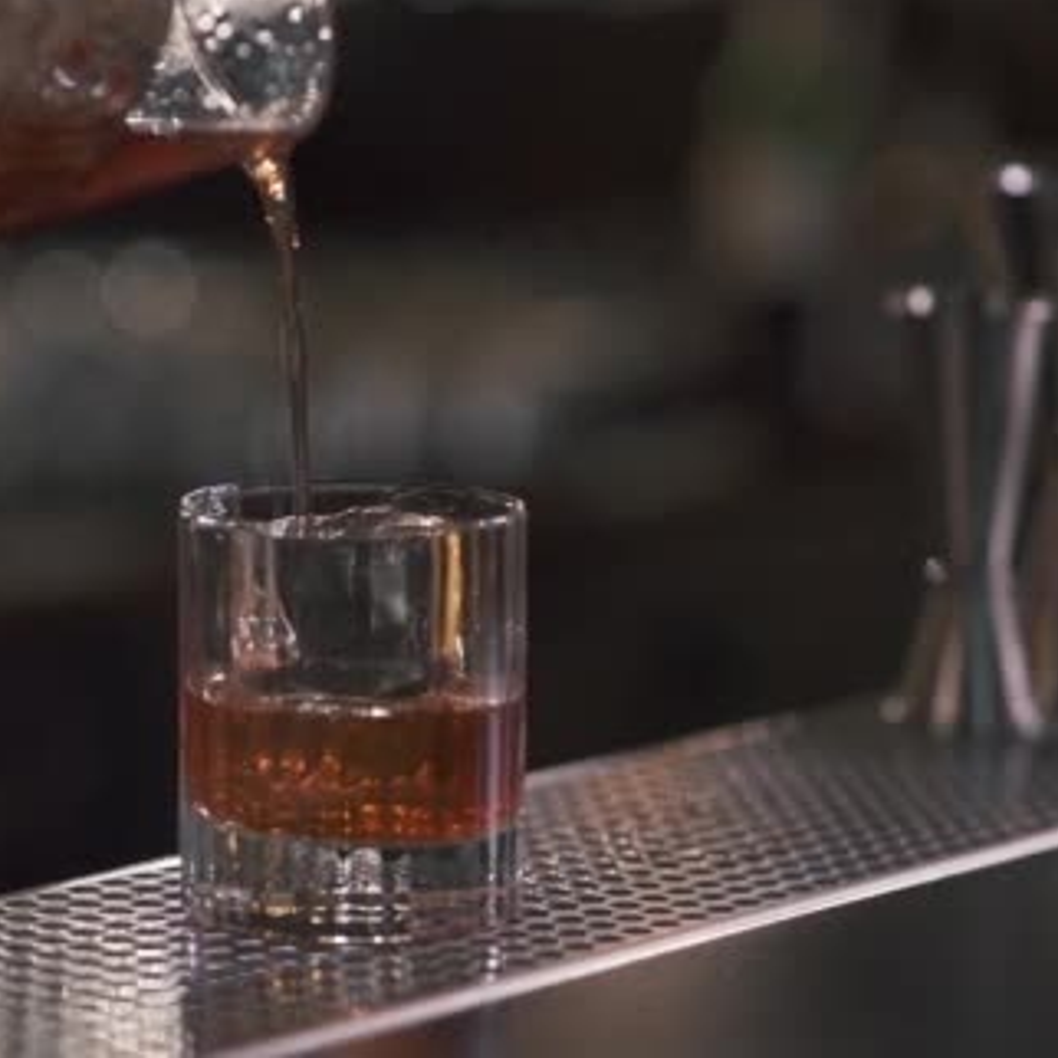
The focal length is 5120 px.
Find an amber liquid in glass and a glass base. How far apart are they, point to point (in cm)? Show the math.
Amber liquid in glass: at (353, 763), depth ~ 117.0 cm
Glass base: at (343, 882), depth ~ 118.5 cm
Gap across the image ~ 2.8 cm
Depth gap = 118.5 - 117.0 = 1.5 cm
Total distance = sqrt(gap across the image**2 + depth gap**2) = sqrt(2.8**2 + 1.5**2) = 3.2 cm
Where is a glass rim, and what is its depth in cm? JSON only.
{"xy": [346, 497], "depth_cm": 121.9}
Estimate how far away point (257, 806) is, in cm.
117.9
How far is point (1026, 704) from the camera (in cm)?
140.7
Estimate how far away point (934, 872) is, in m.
1.26
